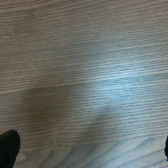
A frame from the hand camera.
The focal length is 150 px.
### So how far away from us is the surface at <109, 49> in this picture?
23 centimeters.

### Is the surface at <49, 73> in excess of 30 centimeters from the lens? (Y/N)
N.

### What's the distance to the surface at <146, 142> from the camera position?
21 centimeters.

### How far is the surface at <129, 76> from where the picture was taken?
22 centimeters.

